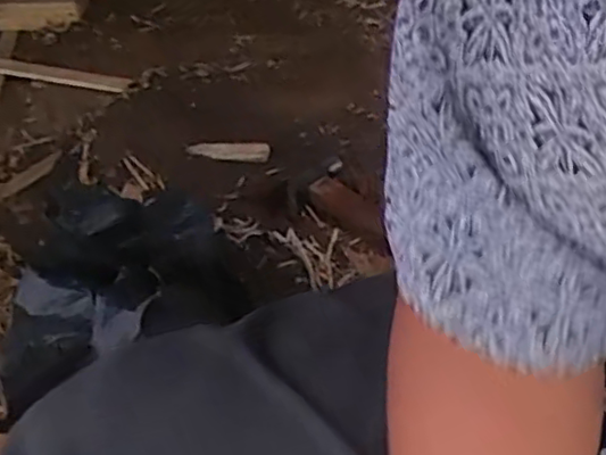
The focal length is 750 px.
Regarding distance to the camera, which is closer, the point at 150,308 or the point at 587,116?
the point at 587,116

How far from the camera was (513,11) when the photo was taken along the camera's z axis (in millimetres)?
237

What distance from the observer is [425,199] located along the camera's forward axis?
29.8cm

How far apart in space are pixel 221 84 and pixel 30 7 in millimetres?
367

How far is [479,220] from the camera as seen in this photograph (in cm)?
28.2

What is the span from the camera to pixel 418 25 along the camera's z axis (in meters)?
0.261

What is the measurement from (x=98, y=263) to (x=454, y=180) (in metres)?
0.464

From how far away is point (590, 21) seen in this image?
20.3cm

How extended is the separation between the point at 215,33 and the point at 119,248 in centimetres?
50.8

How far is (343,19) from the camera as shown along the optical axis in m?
1.126

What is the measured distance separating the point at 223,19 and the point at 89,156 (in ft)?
1.072

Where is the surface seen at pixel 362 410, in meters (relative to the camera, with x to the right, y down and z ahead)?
(0.027, 0.084, 0.342)

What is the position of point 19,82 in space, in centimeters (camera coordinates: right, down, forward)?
(-38.4, -19.7, 101.1)

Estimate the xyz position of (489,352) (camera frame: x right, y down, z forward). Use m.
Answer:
(0.071, 0.047, 0.282)

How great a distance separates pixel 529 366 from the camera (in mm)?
282

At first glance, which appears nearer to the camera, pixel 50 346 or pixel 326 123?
pixel 50 346

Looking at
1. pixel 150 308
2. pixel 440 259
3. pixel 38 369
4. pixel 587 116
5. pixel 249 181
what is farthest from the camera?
pixel 249 181

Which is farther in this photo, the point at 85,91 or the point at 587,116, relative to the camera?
the point at 85,91

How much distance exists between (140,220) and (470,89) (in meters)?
0.454

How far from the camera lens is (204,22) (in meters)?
1.066

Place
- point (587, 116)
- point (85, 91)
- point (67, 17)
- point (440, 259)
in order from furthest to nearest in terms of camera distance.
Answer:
1. point (67, 17)
2. point (85, 91)
3. point (440, 259)
4. point (587, 116)

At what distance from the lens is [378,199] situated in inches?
31.70

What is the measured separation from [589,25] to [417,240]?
0.382 feet
